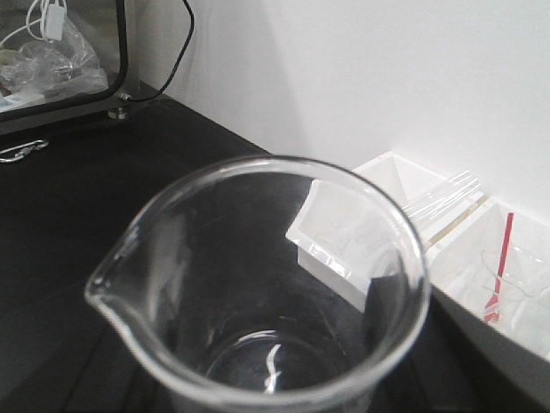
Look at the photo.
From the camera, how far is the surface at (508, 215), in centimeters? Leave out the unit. 58.5
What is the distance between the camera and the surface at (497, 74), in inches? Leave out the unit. 21.6
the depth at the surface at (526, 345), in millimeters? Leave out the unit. 493
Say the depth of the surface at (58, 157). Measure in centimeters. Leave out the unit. 80.1
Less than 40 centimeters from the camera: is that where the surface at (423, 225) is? no
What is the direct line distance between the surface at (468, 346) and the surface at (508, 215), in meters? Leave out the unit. 0.571
